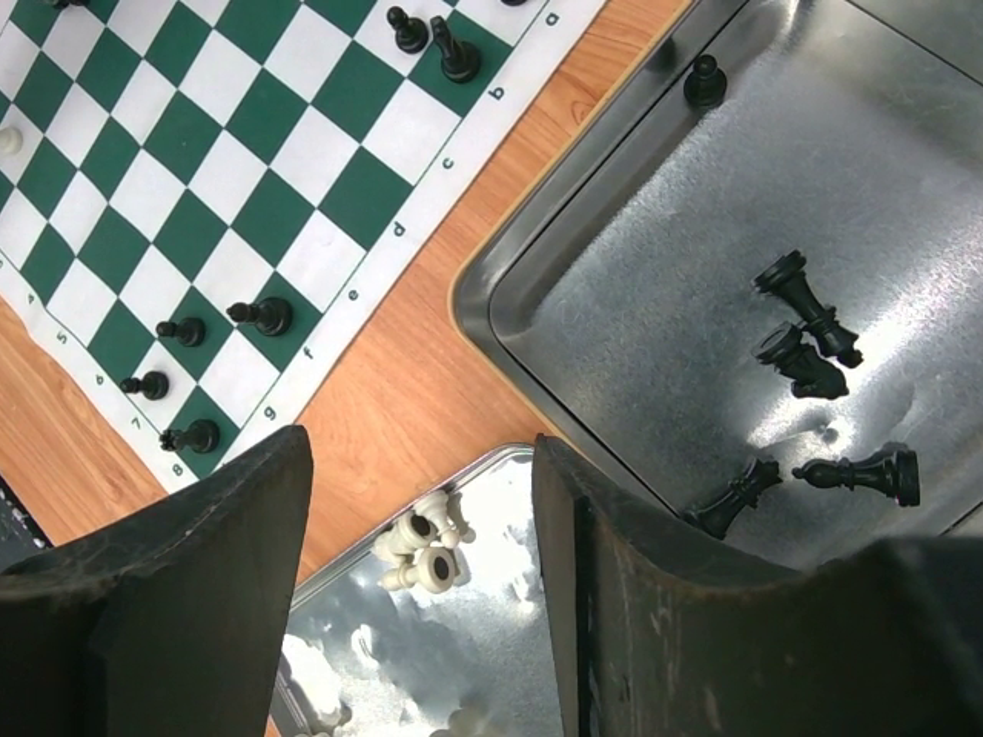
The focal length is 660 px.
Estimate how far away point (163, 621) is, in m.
0.07
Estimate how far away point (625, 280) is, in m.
0.27
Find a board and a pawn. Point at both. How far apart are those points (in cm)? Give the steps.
Board: pixel (249, 160), depth ≈ 33.6 cm
Pawn: pixel (151, 384), depth ≈ 34.7 cm
Gap in the image plane ≈ 12.7 cm
Depth gap = 34.7 - 33.6 = 1.1 cm
Total distance = √(gap in the image plane² + depth gap²) = √(12.7² + 1.1²) = 12.7 cm
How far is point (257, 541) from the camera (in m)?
0.11
